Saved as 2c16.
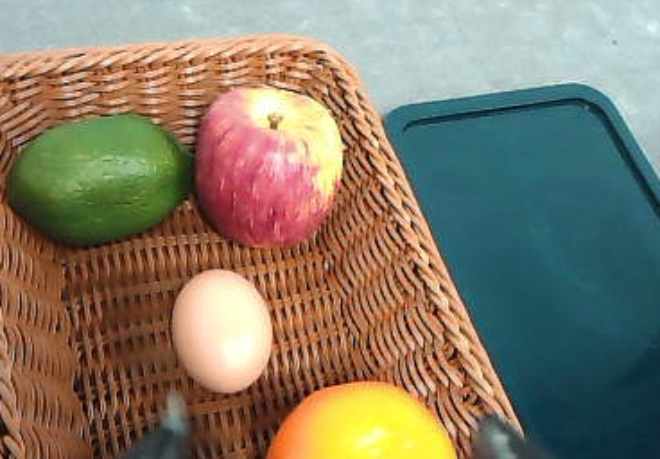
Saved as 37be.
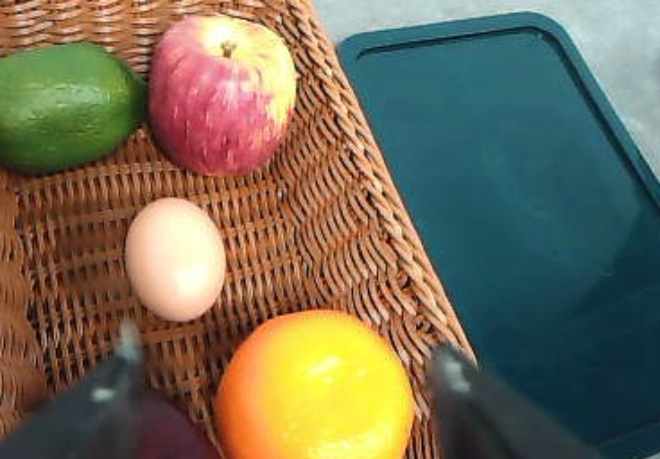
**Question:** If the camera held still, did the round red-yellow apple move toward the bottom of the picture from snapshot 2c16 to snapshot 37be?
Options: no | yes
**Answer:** no

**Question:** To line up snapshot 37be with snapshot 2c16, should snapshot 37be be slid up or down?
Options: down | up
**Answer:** down

